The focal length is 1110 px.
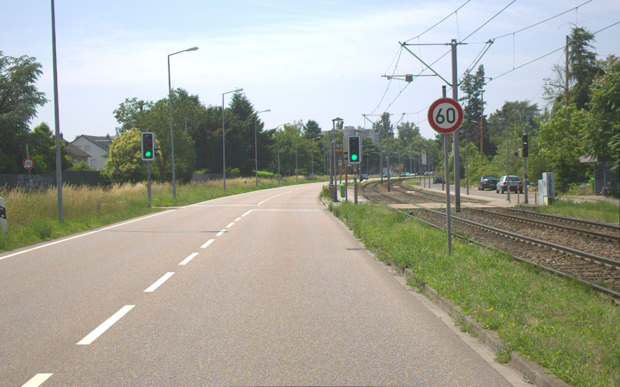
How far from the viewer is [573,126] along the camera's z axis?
79322 mm

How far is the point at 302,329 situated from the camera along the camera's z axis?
10599 mm

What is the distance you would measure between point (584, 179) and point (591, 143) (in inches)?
129

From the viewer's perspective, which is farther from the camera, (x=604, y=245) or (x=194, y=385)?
(x=604, y=245)

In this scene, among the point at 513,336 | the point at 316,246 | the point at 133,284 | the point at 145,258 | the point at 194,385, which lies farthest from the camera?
the point at 316,246

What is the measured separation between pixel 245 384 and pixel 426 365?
5.14 feet

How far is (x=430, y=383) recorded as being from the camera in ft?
25.6

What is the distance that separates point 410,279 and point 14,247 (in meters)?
9.91

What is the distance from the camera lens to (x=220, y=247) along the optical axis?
22.5 m

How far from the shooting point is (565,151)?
74992mm

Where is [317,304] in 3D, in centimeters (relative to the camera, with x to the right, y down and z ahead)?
(10, 130, 1260)

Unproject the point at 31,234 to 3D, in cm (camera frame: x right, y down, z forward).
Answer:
(-610, 98, 2442)

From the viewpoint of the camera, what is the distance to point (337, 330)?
10497 millimetres

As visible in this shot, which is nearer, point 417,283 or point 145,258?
point 417,283

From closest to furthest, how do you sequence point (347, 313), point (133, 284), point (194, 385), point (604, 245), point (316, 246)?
point (194, 385)
point (347, 313)
point (133, 284)
point (316, 246)
point (604, 245)

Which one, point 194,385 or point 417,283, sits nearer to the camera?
point 194,385

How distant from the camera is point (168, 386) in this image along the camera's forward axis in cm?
776

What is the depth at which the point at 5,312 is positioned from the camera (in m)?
12.0

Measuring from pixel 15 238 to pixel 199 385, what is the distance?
1592 cm

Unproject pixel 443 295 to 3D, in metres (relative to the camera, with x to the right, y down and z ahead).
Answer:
(1.60, 1.24, 13.03)

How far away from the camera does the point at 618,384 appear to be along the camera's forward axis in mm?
7076

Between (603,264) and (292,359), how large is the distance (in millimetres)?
13373

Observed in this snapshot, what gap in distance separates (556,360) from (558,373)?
0.30 metres
